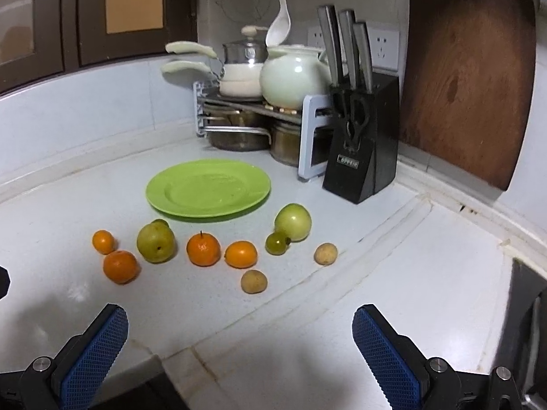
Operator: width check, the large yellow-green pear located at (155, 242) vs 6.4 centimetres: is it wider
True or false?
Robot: false
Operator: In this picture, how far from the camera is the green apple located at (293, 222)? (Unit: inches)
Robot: roughly 13.6 inches
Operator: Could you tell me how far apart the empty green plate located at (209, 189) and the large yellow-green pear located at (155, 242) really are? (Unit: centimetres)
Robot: roughly 20.1 centimetres
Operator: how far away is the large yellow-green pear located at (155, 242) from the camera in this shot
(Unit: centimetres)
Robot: roughly 31.4 centimetres
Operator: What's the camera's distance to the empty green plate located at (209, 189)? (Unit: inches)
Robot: roughly 19.3 inches
